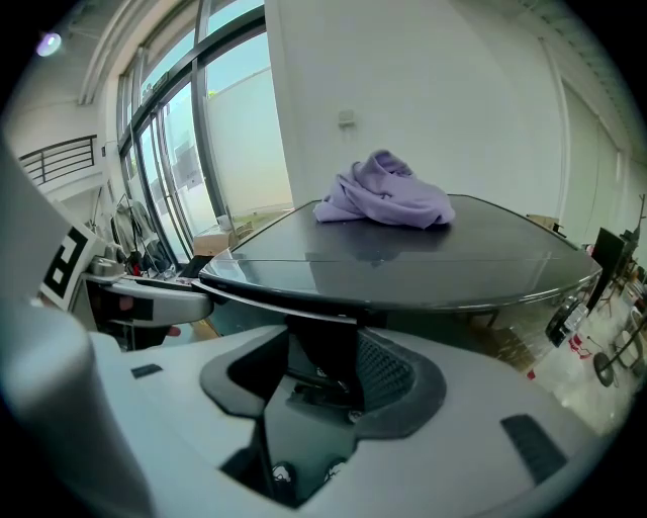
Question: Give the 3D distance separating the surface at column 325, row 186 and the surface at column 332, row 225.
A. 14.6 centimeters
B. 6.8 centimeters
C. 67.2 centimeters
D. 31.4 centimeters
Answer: C. 67.2 centimeters

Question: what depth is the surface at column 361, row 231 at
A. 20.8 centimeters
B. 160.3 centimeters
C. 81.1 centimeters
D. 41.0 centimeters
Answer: A. 20.8 centimeters

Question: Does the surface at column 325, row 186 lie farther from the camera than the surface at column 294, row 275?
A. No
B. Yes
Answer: B. Yes

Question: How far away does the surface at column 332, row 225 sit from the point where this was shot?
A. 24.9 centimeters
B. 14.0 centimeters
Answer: A. 24.9 centimeters

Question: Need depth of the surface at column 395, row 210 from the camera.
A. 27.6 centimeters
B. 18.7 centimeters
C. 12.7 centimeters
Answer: B. 18.7 centimeters

